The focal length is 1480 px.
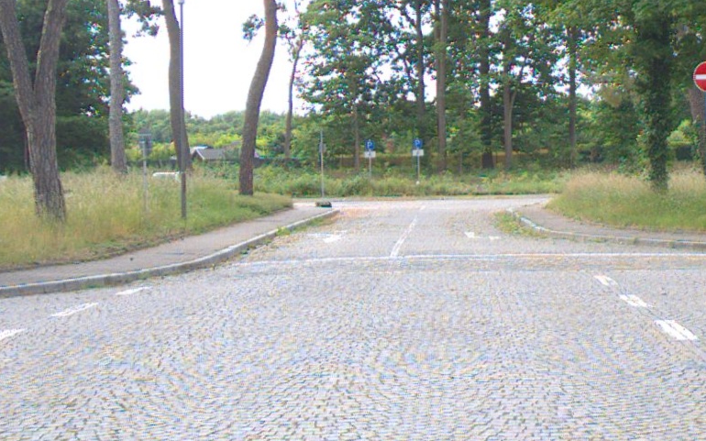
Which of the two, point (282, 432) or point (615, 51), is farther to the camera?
point (615, 51)

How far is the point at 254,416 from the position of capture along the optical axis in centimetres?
912

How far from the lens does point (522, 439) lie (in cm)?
807

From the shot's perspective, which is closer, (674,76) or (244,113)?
(674,76)

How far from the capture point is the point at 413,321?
46.8ft

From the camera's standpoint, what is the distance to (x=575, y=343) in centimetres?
1225

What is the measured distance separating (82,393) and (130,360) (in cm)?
160

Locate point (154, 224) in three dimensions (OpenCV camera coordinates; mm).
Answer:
(-4178, 54, 31934)

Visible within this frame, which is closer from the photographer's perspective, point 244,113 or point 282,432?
point 282,432

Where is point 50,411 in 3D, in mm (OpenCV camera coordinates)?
(-1918, 1155, 9731)

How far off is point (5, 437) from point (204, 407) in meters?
1.38

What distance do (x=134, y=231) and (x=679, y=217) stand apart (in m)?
11.2

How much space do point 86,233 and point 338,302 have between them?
12.0m

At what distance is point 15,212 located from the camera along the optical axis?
32372 mm

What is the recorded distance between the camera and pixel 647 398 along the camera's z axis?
944 centimetres

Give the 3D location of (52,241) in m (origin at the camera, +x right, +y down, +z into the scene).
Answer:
(-5.31, 0.34, 26.93)

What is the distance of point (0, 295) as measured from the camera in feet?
66.2

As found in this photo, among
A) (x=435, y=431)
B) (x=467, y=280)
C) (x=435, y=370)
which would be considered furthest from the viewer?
(x=467, y=280)

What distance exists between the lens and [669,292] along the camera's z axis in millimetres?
17067

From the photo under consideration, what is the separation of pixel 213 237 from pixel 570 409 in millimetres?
23390

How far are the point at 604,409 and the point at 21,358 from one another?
5.35 m

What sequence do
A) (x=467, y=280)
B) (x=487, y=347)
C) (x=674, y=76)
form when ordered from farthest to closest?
(x=674, y=76), (x=467, y=280), (x=487, y=347)

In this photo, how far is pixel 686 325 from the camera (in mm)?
13451
